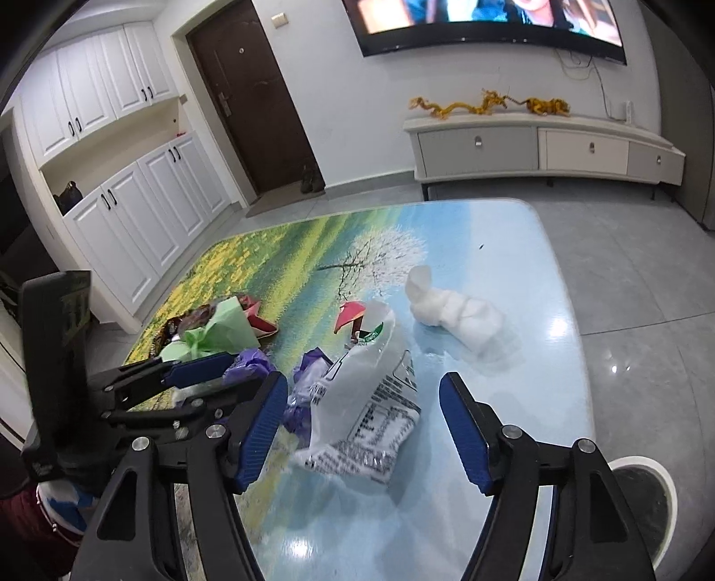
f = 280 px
Which is the closer of the two, the point at <469, 90> or the point at <336, 146>? the point at <469, 90>
Given the point at <389, 167> and the point at <497, 443>, return the one closer to the camera. the point at <497, 443>
Work out how far the point at <473, 472> is from the camera's viewpoint. (in cm) 7 cm
how far apart the point at <336, 146> and the point at <469, 90>
(in cm) 84 cm
Report the depth value at the point at <178, 208>. (in cm) 172 cm
Roughly how far is the point at <497, 443> from the point at <363, 102> in the actual scene, in cm? 162 cm
From this vantage point, how far off is the point at <363, 102>, in cm? 121 cm
If I drew a straight line from the point at <473, 472> to the point at <389, 167>, how long would it be, in cm? 167 cm
